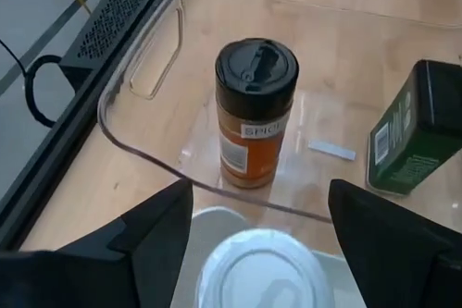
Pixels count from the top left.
* **distance from fingertips to the brown dark-lidded jar near (255, 61):** 8.1 cm
